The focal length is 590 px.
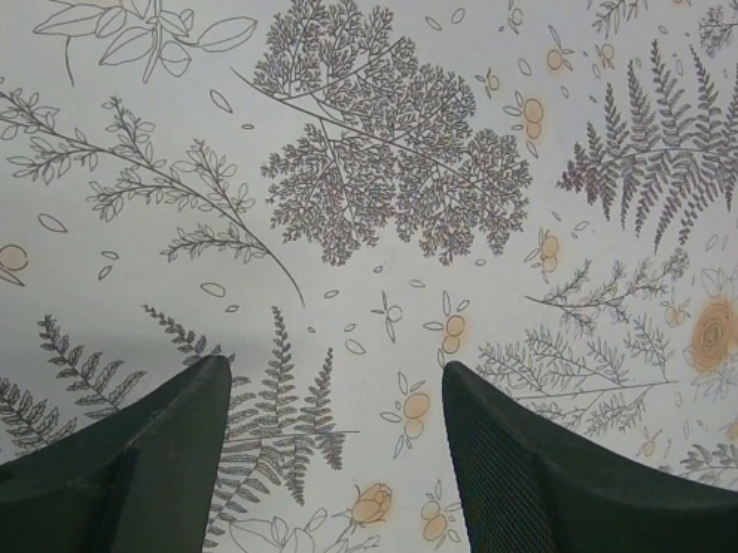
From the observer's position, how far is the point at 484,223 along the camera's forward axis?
0.24m

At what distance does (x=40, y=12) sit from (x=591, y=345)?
0.26 m

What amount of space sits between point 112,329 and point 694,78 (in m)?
0.30

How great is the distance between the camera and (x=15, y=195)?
0.509 feet

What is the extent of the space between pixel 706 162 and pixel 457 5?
0.591 ft

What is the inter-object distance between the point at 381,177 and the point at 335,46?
4.7 cm

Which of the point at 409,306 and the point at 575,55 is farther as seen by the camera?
the point at 575,55

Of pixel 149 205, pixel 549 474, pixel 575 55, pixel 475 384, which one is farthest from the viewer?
pixel 575 55

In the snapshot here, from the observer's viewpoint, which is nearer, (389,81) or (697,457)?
(389,81)

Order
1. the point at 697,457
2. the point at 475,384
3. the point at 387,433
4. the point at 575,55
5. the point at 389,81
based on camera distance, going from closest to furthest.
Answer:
the point at 475,384 → the point at 389,81 → the point at 387,433 → the point at 575,55 → the point at 697,457

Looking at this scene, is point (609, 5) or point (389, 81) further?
point (609, 5)

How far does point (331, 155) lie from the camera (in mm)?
204

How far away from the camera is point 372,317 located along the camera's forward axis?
0.22 m

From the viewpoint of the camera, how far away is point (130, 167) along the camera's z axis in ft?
0.56

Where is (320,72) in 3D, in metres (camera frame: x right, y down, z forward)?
(-0.016, -0.069, 0.198)

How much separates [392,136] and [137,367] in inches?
4.71

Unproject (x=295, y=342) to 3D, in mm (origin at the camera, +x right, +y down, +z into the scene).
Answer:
(-26, 24, 206)

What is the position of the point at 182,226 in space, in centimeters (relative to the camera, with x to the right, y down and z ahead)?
(-5.8, -1.6, 18.0)

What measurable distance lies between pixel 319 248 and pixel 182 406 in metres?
0.11

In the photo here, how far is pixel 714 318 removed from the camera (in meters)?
0.35

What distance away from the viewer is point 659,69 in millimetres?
290

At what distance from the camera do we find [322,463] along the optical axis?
0.718ft

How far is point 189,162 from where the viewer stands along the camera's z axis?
17.9 cm
